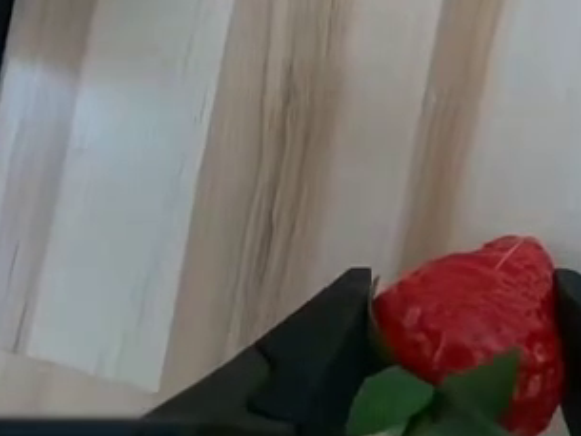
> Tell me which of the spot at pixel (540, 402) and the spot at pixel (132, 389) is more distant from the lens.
the spot at pixel (132, 389)
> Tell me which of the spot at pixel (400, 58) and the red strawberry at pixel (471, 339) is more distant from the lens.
the spot at pixel (400, 58)
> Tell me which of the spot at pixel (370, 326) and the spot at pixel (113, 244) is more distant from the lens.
the spot at pixel (113, 244)
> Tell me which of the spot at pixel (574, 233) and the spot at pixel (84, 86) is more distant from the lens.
the spot at pixel (84, 86)
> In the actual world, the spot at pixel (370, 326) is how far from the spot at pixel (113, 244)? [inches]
2.6 in
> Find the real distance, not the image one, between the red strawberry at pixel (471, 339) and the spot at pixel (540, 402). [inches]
0.5 in
